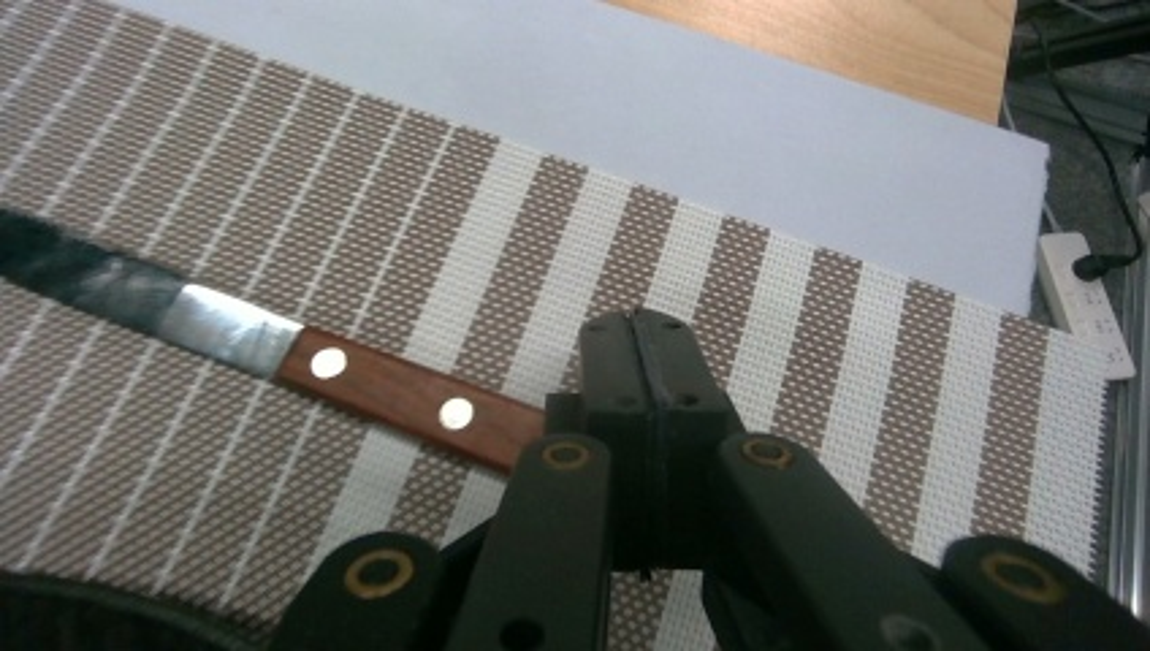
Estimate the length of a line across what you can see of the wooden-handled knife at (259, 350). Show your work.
True span ~ 1.3 cm
Opposite edges: (251, 373), (273, 314)
Apparent span = sqrt((273 - 251)**2 + (373 - 314)**2) = 63 px
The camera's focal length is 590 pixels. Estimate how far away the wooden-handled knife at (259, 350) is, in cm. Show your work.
Depth = focal length * true span / apparent span = 590 * 1.3 / 63 = 12.2 cm
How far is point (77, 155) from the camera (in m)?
0.134
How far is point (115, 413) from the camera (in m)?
0.119
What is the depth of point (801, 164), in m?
0.145
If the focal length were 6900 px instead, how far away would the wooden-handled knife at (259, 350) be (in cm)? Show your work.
Depth = focal length * true span / apparent span = 6900 * 1.3 / 63 = 142.4 cm
